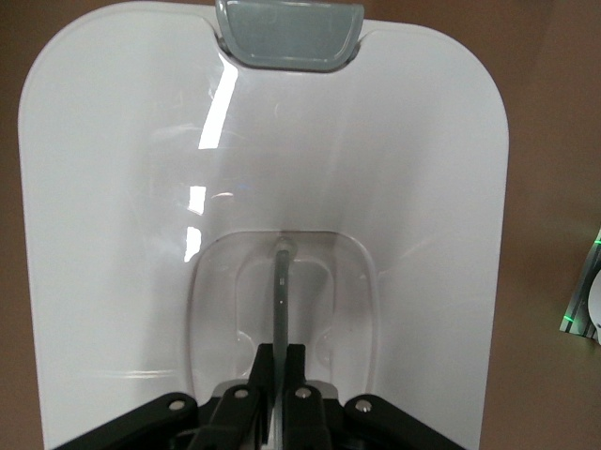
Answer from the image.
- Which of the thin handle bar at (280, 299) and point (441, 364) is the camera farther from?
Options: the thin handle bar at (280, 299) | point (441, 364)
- point (441, 364)
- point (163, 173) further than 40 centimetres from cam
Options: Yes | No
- No
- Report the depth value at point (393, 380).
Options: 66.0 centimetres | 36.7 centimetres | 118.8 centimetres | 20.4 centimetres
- 20.4 centimetres
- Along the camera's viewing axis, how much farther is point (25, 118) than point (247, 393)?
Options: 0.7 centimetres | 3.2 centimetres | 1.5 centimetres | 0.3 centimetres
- 3.2 centimetres
